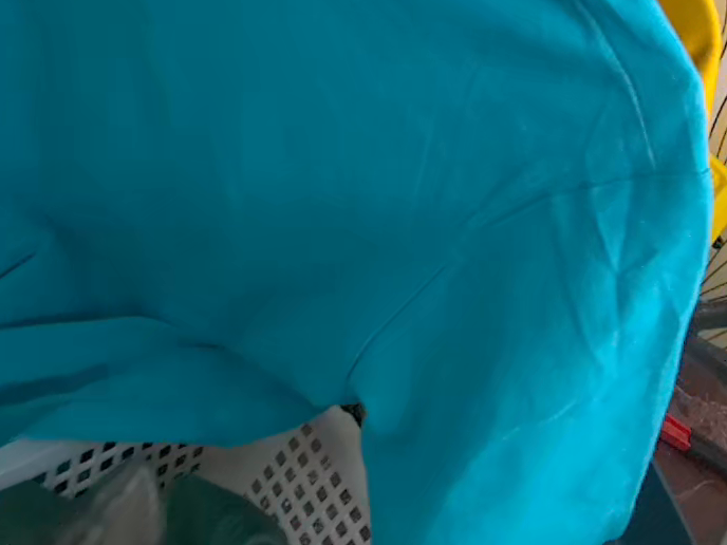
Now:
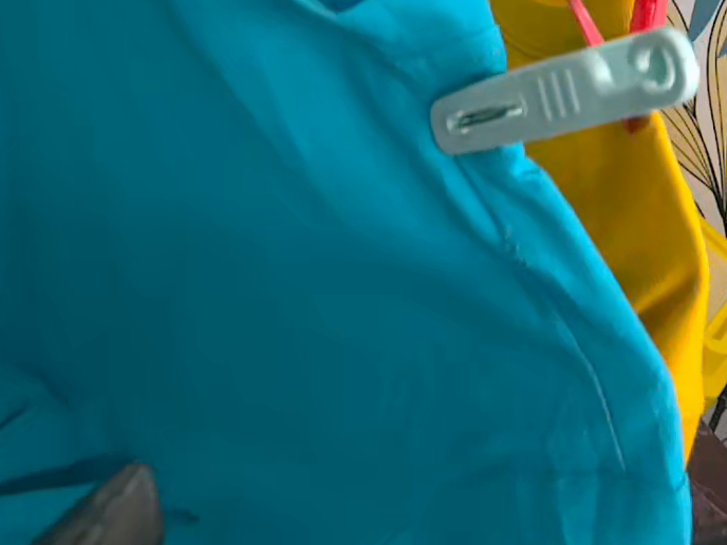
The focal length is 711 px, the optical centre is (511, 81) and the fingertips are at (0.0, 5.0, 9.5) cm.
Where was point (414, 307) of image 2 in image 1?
[459, 57]
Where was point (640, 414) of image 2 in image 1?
[672, 113]
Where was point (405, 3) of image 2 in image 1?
out of view
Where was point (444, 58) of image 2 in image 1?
out of view
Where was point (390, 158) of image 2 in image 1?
out of view
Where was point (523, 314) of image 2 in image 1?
[567, 39]
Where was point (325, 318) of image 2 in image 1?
[368, 86]
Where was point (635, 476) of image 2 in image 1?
[665, 171]
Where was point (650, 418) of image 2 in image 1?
[681, 116]
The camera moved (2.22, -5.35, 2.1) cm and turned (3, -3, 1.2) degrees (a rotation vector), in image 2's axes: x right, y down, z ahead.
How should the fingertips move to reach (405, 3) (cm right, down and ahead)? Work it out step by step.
Match in image 1: out of view, so can't triangulate
Depth ≈ 16.3 cm
Right of the camera = (x - centre x) * depth / focal length = (405 - 511) * 16.3 / 711 = -2.4 cm
Down from the camera = (y - centre y) * depth / focal length = (3 - 81) * 16.3 / 711 = -1.8 cm
From the fingertips = (right, down, depth) - fingertips = (-2.4, -1.8, 16.3) - (0.0, 5.0, 9.5) = (-2.4, -6.8, 6.8) cm
Would the fingertips close on that exact spot? no
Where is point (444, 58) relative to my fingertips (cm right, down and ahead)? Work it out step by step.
Match in image 1: out of view, so can't triangulate
Depth ≈ 16.6 cm
Right of the camera = (x - centre x) * depth / focal length = (444 - 511) * 16.6 / 711 = -1.6 cm
Down from the camera = (y - centre y) * depth / focal length = (58 - 81) * 16.6 / 711 = -0.5 cm
From the fingertips = (right, down, depth) - fingertips = (-1.6, -0.5, 16.6) - (0.0, 5.0, 9.5) = (-1.6, -5.5, 7.1) cm
Would the fingertips close on that exact spot? no
